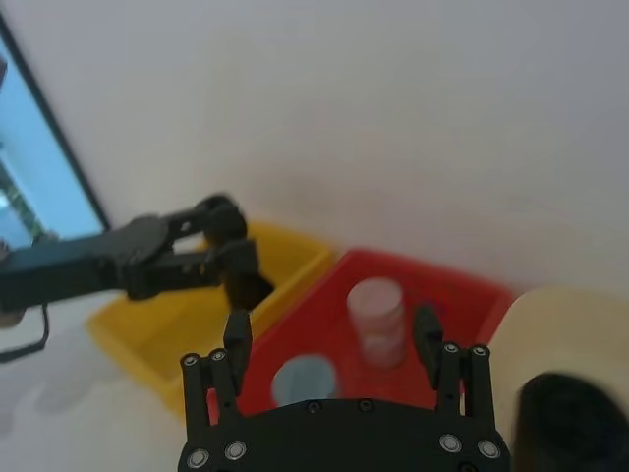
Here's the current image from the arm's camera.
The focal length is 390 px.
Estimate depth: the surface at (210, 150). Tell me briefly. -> Its depth is about 541 millimetres.
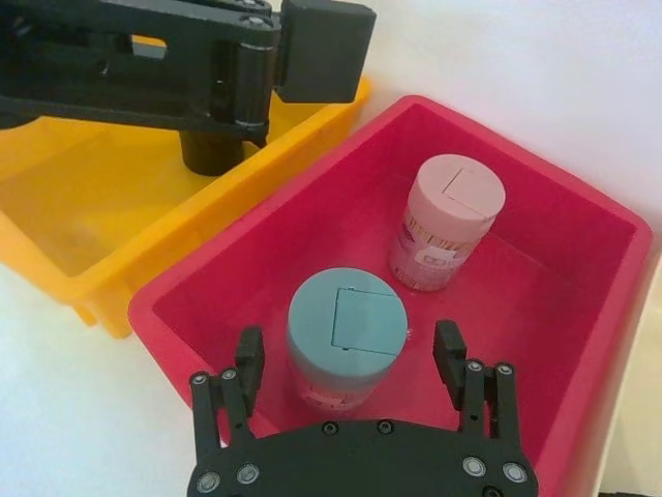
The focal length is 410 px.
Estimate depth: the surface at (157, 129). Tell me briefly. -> Its depth is about 337 millimetres.
